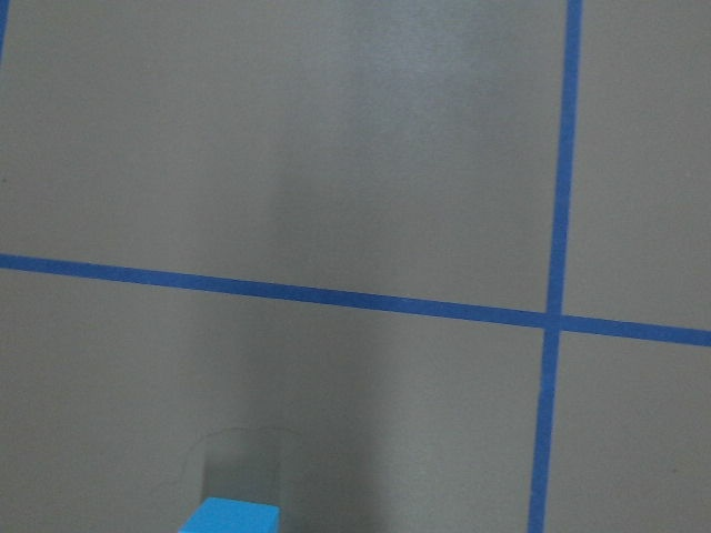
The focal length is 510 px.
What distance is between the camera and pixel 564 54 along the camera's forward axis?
315 mm

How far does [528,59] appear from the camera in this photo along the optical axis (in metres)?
0.315

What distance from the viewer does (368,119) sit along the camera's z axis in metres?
0.322

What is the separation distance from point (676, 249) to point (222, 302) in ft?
0.912

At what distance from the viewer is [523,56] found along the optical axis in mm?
316

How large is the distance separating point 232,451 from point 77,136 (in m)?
0.227

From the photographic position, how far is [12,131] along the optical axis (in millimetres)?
338

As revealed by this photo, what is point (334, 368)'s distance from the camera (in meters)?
0.318

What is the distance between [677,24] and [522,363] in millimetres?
227

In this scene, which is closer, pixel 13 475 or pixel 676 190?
pixel 676 190

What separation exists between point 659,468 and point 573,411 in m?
0.059

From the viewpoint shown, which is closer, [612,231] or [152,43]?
[612,231]

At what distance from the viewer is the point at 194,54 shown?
0.331 meters

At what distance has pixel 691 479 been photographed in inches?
11.88

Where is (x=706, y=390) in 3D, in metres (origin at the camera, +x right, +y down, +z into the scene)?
(0.207, 0.074, 0.302)

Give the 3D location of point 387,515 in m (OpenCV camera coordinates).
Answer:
(0.019, 0.154, 0.314)

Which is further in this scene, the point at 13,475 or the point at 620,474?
the point at 13,475

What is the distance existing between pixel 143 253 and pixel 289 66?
0.152 metres

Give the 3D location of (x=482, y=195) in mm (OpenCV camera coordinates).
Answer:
(78, -42, 315)

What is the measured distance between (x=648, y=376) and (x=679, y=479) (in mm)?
63

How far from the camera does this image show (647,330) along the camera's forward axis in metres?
0.309
